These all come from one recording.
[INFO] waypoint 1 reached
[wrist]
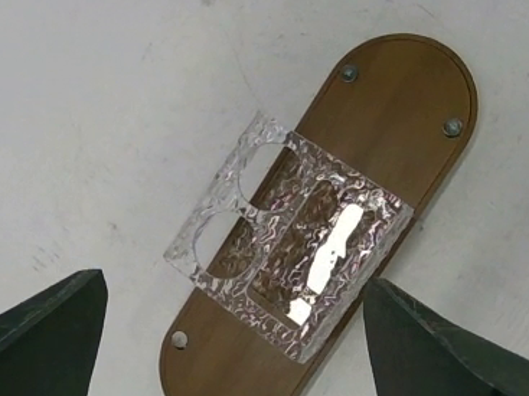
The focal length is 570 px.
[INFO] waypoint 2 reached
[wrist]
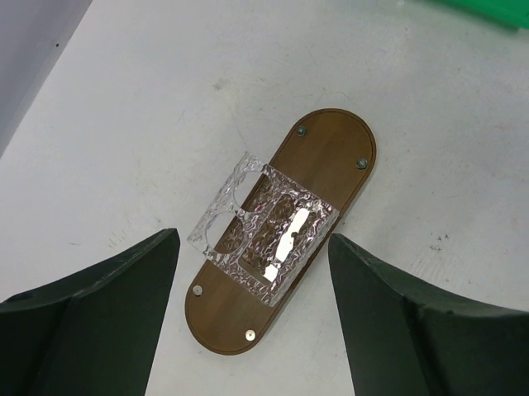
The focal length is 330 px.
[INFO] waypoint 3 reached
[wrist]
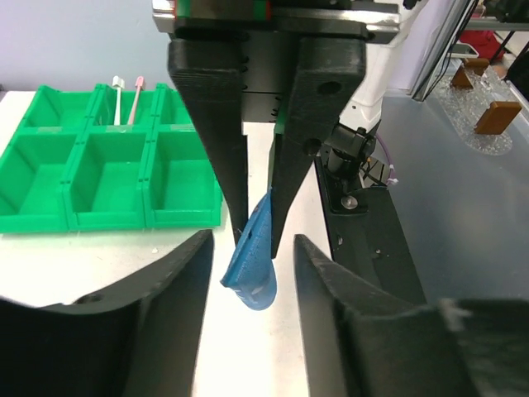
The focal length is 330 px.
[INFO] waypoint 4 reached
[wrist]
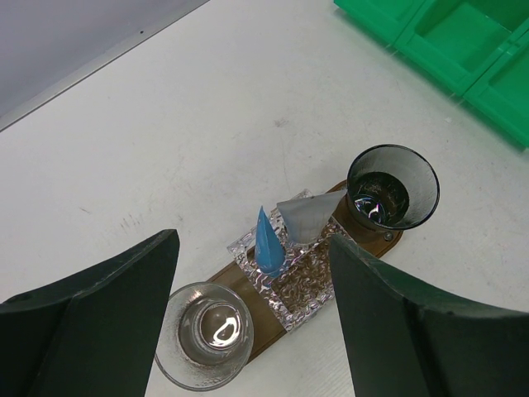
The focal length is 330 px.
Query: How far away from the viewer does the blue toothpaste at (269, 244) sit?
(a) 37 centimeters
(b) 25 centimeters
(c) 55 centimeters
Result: b
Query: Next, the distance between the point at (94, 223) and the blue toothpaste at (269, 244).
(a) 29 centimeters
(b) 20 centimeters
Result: a
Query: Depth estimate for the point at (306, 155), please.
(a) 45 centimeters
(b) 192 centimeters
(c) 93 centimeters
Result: a
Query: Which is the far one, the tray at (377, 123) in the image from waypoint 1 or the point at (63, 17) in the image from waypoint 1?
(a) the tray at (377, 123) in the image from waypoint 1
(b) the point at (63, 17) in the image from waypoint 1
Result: b
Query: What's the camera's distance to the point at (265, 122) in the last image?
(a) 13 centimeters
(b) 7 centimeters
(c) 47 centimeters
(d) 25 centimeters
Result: c
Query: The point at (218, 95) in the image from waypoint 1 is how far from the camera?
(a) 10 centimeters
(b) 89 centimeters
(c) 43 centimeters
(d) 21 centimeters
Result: c
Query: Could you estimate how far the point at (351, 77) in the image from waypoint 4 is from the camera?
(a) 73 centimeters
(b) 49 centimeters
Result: b
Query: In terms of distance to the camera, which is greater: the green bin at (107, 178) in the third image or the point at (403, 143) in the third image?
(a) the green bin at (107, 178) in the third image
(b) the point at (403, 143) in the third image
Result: b
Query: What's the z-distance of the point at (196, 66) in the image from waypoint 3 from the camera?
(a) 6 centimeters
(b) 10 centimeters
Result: b
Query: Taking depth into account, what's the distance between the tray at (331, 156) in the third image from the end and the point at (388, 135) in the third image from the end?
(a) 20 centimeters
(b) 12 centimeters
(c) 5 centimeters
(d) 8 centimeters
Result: d
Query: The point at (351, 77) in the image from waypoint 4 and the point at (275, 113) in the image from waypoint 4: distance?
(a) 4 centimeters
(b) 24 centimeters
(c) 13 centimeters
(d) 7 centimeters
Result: c
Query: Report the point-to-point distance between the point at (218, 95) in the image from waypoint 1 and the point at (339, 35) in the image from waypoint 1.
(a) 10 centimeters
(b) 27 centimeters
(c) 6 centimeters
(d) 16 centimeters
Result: a
